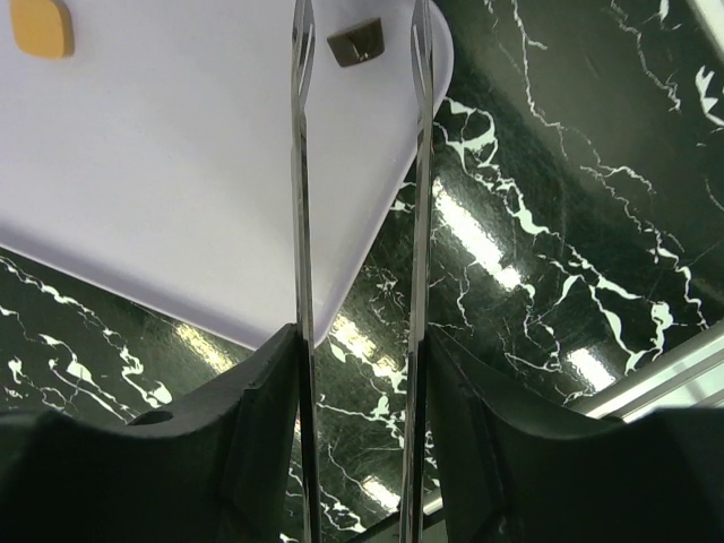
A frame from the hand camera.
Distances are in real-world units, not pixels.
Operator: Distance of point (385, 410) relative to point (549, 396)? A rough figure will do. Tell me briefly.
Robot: Looks like 11 cm.
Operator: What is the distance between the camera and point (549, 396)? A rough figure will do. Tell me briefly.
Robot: Estimated at 31 cm.
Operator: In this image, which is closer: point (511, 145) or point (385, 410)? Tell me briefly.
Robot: It looks like point (511, 145) is nearer.
